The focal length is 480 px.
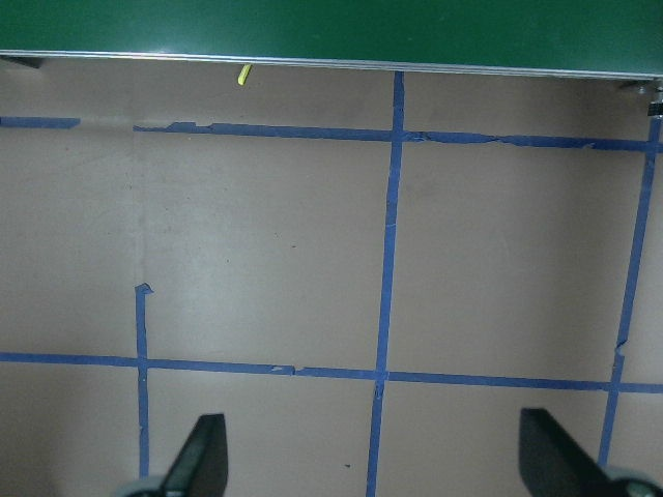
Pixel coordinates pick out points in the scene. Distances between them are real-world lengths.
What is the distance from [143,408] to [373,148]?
363 mm

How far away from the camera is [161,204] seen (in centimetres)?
47.1

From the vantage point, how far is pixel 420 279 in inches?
18.85

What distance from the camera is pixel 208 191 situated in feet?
1.536

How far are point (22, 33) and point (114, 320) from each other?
10.71 inches

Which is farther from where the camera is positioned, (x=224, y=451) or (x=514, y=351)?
(x=514, y=351)

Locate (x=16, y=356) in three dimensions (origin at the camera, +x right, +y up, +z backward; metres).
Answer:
(-0.337, -0.115, -0.503)

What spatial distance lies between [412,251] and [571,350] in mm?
193

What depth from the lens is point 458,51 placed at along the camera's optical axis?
37.1 cm

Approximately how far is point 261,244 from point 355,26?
0.218m

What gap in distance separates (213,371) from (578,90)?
1.480ft

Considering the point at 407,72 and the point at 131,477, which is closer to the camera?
the point at 407,72

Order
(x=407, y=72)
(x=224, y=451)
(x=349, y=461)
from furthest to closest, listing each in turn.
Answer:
(x=349, y=461)
(x=407, y=72)
(x=224, y=451)

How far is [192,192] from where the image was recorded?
469 mm

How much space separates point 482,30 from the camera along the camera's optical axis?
369 mm

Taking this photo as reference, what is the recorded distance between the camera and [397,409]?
1.651ft

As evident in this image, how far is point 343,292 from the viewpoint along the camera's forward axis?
0.483 meters

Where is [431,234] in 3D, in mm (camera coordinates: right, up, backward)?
(94, 13, -471)

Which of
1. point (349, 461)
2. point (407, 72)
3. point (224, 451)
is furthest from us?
point (349, 461)

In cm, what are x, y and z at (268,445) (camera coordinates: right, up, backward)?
(-7.2, -21.3, -51.4)

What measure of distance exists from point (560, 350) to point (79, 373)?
19.74 inches

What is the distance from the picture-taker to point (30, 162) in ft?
1.532
